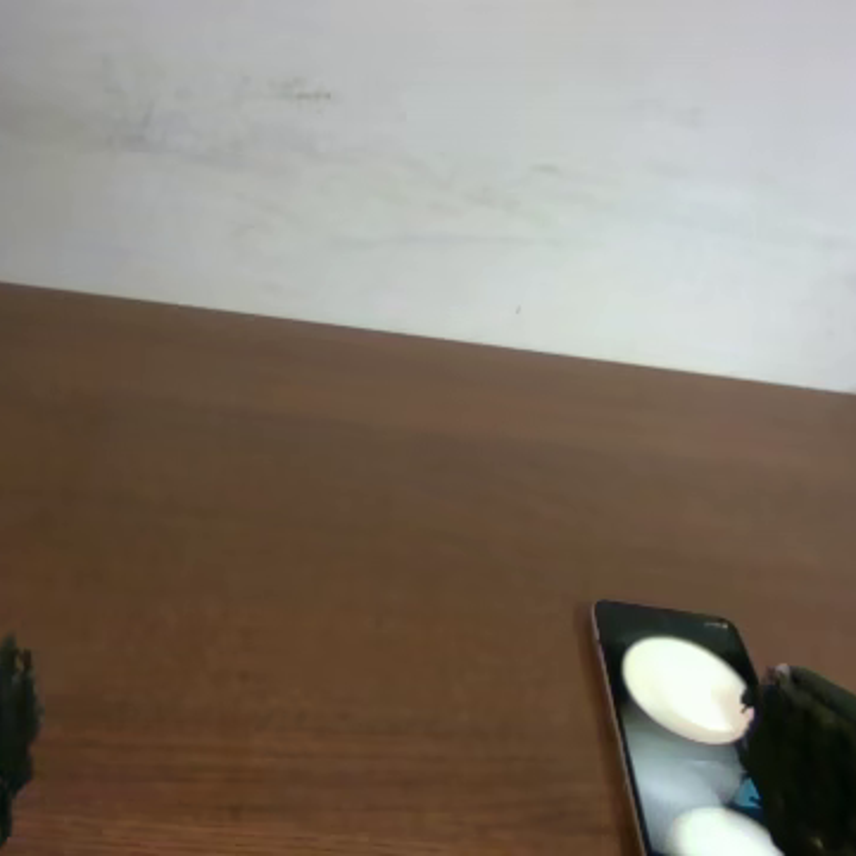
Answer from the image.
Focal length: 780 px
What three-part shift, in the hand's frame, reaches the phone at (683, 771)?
Right: 10.7 centimetres, then down: 17.6 centimetres, then forward: 13.7 centimetres

